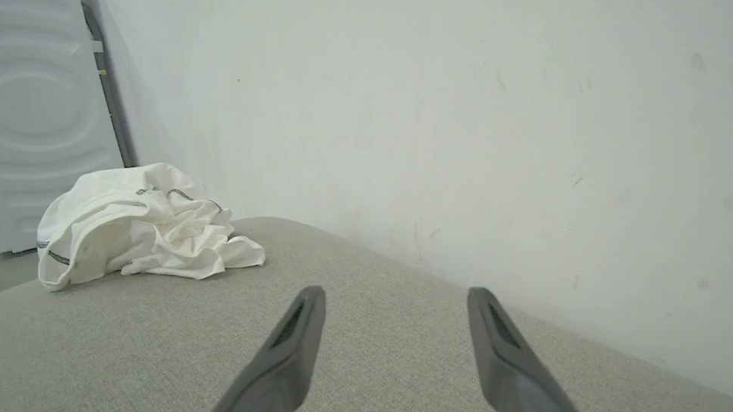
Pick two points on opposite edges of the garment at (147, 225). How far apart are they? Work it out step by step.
Actual size ~ 13.0 cm
Opposite edges: (143, 165), (152, 274)
Size in the image = sqrt((152 - 143)**2 + (274 - 165)**2) = 109 px
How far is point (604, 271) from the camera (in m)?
0.451
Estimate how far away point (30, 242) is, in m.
1.314
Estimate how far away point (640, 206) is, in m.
0.403
